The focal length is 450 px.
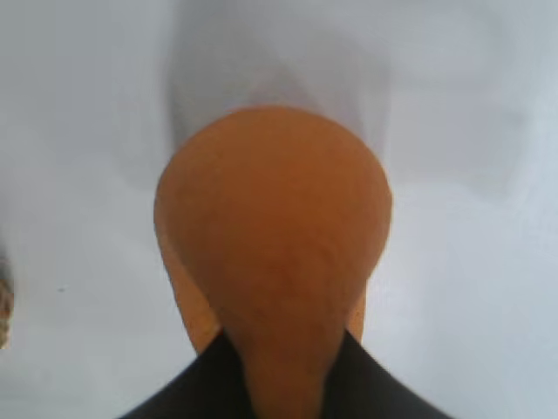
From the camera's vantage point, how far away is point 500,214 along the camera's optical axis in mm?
140

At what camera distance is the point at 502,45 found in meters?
0.117

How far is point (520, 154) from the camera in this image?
0.426ft

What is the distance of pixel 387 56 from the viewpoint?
0.405 feet

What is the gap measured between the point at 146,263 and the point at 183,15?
0.095 meters

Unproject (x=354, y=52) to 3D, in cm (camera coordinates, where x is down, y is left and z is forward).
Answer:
(-4.1, -2.0, 12.5)

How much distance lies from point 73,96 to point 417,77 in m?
0.108

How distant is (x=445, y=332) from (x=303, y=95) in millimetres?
101

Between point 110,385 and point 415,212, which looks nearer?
point 415,212

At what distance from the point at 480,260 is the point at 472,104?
0.175 feet

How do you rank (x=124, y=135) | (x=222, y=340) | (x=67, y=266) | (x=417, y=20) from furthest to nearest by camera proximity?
(x=67, y=266) → (x=124, y=135) → (x=417, y=20) → (x=222, y=340)

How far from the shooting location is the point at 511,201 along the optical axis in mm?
137

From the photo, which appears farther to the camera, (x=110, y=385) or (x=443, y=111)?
(x=110, y=385)

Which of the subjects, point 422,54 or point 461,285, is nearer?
point 422,54

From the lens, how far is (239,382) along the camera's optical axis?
73mm

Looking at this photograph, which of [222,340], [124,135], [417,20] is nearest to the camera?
[222,340]

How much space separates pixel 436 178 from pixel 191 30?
0.279ft

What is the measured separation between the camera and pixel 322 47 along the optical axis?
12.5 centimetres

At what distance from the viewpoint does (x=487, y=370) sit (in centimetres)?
17.0

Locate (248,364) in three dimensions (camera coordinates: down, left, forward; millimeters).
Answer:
(29, 6, 80)

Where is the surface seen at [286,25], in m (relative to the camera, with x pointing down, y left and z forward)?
(-0.048, -0.001, 0.124)

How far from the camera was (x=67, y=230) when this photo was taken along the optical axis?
0.176 m
